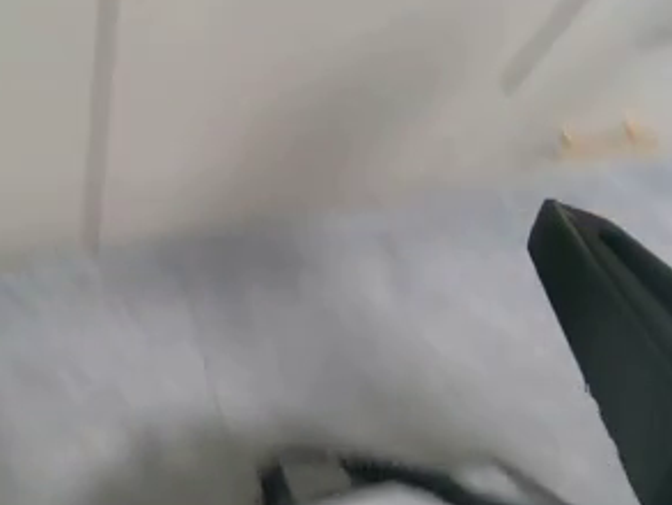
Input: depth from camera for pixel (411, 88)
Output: 715 mm or so.
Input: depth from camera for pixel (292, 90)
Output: 640 mm or so.
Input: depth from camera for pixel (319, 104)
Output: 678 mm or so.
